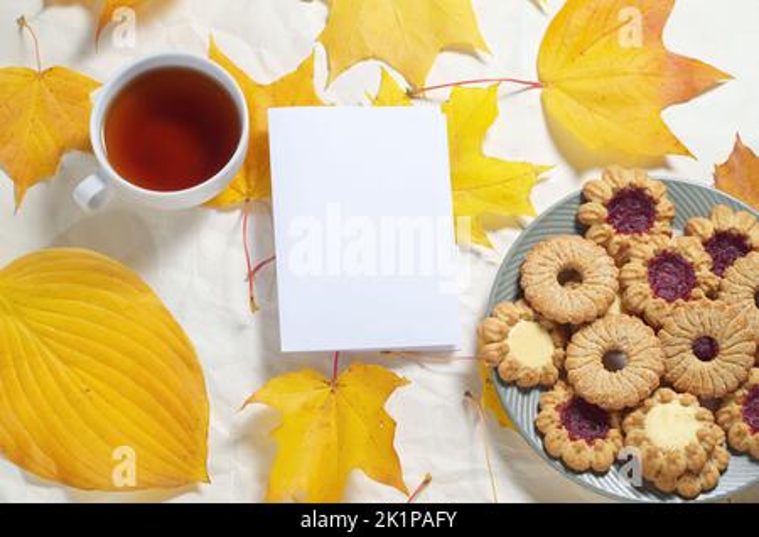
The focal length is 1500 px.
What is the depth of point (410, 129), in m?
0.885
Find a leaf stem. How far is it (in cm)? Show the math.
Location: (479, 81)
Edges: (410, 90), (542, 83)
Size in the image = √((542 − 410)² + (90 − 83)²) = 132 px
Actual size ≈ 8.0 cm
Distance = focal length × actual size ÷ size in the image = 1500 × 8.0 ÷ 132 = 90.9 cm
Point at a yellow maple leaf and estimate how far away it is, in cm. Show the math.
Location: (473, 164)
Edges: (383, 71), (506, 215)
Size in the image = √((506 − 383)² + (215 − 71)²) = 189 px
Actual size ≈ 11.3 cm
Distance = focal length × actual size ÷ size in the image = 1500 × 11.3 ÷ 189 = 89.7 cm
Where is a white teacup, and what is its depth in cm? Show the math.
Location: (123, 186)
Edges: (83, 208), (230, 76)
Size in the image = √((230 − 83)² + (208 − 76)²) = 198 px
Actual size ≈ 11.0 cm
Distance = focal length × actual size ÷ size in the image = 1500 × 11.0 ÷ 198 = 83.3 cm
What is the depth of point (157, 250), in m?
0.888
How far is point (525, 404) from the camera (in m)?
0.855
